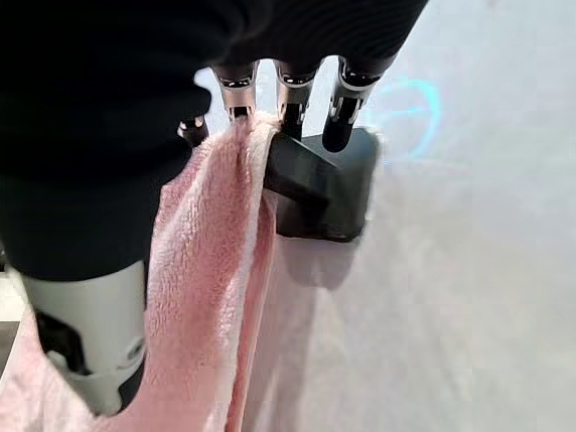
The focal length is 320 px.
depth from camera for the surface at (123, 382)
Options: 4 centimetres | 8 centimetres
8 centimetres

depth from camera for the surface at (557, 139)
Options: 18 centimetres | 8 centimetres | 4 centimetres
18 centimetres

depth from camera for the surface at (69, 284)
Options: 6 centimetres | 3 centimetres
6 centimetres

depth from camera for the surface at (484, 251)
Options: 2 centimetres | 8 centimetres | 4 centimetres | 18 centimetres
18 centimetres

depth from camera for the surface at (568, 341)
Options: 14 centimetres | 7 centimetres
14 centimetres

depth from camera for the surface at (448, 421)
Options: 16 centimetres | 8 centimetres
16 centimetres

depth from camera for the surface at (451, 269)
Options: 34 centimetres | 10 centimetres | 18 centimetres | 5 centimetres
18 centimetres

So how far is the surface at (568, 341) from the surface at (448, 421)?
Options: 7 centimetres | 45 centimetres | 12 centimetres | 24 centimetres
7 centimetres

